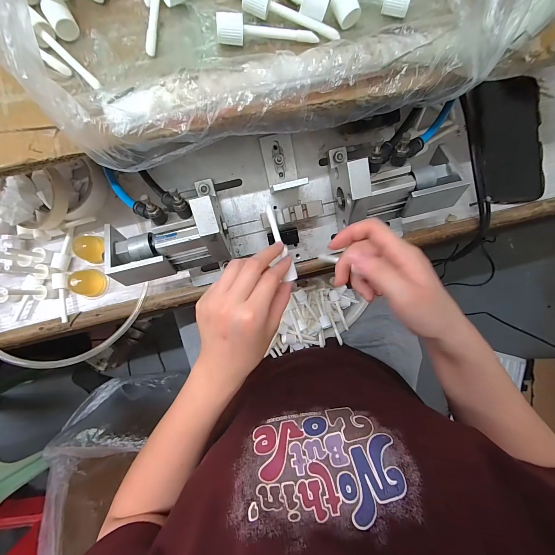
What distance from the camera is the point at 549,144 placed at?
37.7 cm

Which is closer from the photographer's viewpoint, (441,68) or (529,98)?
(441,68)

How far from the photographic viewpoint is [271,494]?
190mm

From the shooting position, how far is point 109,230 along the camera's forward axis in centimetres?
29.7

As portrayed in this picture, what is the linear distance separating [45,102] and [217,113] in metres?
0.117

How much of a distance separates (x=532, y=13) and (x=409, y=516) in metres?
0.379

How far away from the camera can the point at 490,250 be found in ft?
4.027

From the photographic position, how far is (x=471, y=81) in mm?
221

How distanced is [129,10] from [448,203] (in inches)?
13.79

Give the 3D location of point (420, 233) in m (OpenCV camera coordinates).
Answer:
(0.192, -0.058, 0.367)

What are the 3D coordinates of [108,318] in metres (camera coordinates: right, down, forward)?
(-0.227, 0.056, 0.360)

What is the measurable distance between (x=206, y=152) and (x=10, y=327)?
0.357m

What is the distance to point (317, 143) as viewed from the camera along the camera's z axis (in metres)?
0.320

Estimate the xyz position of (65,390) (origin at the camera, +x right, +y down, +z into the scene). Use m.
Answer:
(-0.969, 0.517, 1.215)

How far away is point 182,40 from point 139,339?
102.1 centimetres

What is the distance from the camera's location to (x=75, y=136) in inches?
8.15

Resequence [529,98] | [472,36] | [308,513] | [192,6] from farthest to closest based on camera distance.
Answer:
1. [529,98]
2. [192,6]
3. [472,36]
4. [308,513]

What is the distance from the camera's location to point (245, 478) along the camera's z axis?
0.200m

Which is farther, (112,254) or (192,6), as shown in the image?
(112,254)

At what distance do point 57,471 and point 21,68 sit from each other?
845 mm

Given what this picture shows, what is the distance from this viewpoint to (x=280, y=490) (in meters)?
0.194

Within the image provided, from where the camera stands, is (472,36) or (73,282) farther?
(73,282)

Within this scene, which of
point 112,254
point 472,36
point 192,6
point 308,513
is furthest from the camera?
point 112,254
